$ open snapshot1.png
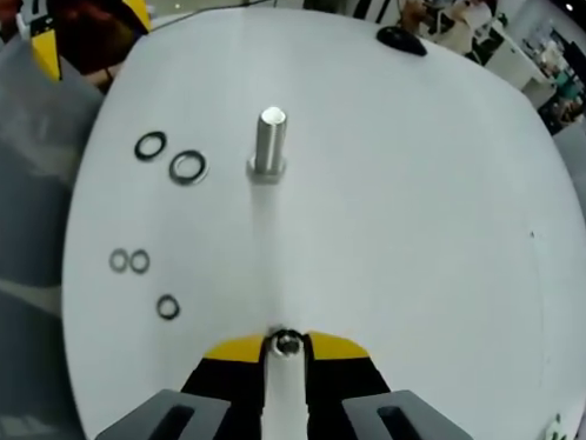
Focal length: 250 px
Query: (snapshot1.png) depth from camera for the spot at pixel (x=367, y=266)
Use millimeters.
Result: 193
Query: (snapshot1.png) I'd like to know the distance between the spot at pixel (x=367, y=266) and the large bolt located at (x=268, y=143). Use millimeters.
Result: 121
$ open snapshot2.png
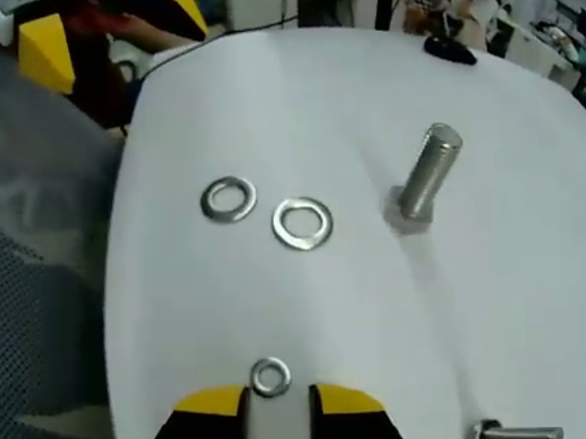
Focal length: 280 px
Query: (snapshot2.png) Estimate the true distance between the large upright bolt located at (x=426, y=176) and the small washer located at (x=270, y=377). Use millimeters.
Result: 126
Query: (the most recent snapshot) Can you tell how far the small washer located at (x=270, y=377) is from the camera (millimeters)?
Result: 116
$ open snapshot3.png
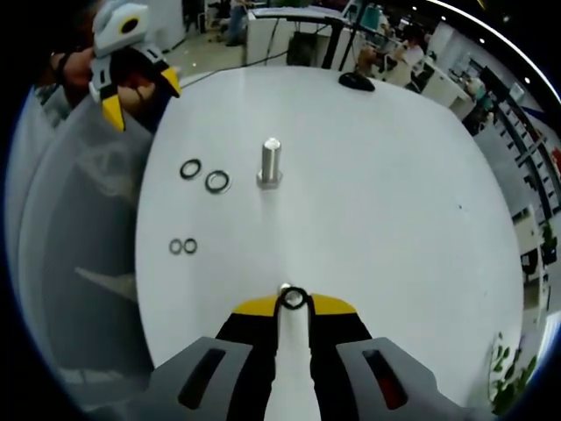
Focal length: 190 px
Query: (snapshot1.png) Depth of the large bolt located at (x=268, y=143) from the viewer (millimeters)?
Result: 166
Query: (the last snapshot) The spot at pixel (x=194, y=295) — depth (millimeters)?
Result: 172
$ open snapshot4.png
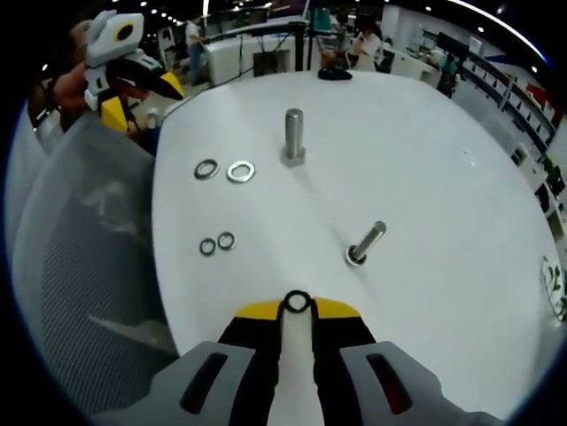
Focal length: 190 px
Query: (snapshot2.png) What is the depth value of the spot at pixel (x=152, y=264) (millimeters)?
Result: 150
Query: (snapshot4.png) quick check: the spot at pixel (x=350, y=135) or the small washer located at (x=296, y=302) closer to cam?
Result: small washer located at (x=296, y=302)
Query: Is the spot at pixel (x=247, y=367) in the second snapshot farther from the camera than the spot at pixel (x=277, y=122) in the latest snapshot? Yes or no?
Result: no
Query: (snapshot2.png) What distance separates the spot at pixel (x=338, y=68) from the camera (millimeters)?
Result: 294
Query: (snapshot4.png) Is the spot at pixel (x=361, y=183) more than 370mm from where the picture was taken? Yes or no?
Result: no
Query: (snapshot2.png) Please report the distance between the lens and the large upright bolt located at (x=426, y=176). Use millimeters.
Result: 135
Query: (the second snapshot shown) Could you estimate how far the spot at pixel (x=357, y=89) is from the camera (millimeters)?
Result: 264
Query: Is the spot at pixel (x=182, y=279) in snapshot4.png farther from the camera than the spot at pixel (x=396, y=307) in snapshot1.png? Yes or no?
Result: no
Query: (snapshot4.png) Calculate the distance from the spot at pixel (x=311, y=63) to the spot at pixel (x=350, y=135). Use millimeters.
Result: 2104
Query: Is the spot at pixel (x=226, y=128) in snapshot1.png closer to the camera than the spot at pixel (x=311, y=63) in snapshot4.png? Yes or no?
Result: yes
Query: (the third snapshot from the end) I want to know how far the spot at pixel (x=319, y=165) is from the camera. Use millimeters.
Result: 195
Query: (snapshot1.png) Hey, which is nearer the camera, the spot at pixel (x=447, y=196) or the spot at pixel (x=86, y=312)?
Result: spot at pixel (x=86, y=312)
